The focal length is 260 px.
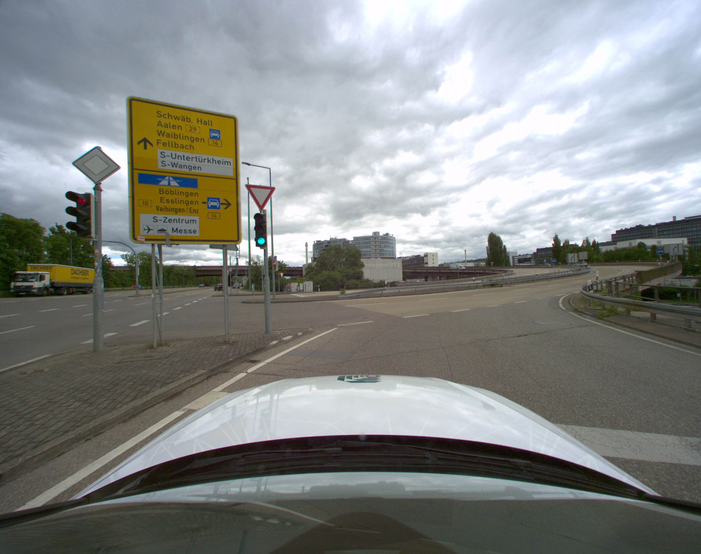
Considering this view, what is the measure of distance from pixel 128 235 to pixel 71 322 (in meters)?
8.52

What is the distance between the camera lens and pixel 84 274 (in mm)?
40510

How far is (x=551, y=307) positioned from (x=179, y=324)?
1677 cm

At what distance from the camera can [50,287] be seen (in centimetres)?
3316

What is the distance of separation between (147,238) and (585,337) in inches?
421

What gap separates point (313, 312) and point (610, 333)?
10760 millimetres

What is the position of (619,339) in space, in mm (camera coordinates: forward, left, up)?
(6266, -6316, -1521)

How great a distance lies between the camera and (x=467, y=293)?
2360cm

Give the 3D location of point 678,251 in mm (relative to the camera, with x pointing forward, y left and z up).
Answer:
(36705, -45167, 3335)

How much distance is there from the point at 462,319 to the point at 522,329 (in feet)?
7.12

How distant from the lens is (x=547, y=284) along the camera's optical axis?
29238 millimetres

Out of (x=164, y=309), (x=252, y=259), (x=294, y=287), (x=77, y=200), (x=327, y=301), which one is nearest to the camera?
(x=77, y=200)

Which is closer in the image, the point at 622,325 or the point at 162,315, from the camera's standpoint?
the point at 622,325

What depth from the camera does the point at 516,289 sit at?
25.7 metres

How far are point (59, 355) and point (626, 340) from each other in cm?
1249

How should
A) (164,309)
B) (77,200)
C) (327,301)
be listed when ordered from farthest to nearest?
1. (327,301)
2. (164,309)
3. (77,200)

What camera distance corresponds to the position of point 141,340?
7.27 m

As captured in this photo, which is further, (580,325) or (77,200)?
(580,325)

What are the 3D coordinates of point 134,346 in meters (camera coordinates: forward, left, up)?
(6.02, 5.07, -1.61)

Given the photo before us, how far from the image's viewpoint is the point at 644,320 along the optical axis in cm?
830

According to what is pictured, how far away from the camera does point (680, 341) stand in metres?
6.02

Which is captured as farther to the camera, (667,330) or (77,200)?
(667,330)

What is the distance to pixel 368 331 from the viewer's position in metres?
7.97
